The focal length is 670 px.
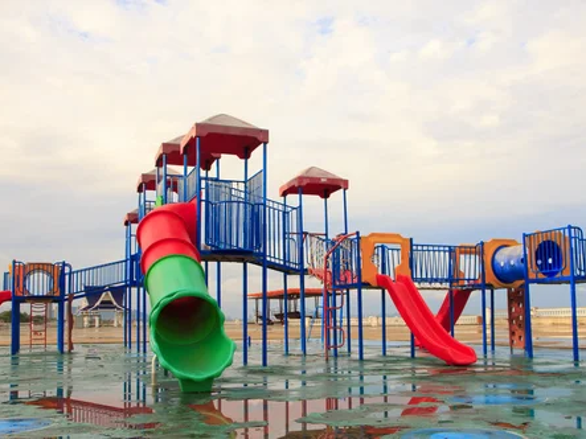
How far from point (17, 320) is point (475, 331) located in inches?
1293

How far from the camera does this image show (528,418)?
7.97 m

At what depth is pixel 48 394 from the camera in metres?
11.1

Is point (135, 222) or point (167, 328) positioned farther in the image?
point (135, 222)

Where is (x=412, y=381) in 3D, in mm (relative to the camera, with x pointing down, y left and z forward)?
(3033, -2228, 12570)

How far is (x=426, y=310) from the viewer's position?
18.3m

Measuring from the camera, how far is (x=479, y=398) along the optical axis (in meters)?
9.88

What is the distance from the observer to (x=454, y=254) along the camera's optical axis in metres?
21.4

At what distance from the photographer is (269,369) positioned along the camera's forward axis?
622 inches

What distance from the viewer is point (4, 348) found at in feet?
101

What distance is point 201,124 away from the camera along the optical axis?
1602cm

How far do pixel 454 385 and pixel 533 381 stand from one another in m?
1.65

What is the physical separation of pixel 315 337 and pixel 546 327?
21.4 metres

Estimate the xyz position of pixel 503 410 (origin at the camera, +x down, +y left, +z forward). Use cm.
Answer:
(246, -271, 864)

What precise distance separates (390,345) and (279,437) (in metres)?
22.0

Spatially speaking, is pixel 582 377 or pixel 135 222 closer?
pixel 582 377

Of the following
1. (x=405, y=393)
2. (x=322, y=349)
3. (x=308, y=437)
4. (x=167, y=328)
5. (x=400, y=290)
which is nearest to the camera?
(x=308, y=437)

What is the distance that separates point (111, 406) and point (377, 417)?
385cm

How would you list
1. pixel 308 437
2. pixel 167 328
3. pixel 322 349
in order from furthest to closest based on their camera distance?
pixel 322 349
pixel 167 328
pixel 308 437

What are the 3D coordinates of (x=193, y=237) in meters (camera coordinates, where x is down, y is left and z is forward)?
(0.42, 2.33, 15.85)

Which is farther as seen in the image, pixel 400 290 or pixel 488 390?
pixel 400 290

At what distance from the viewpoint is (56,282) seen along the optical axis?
86.1ft

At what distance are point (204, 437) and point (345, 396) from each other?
3674 millimetres
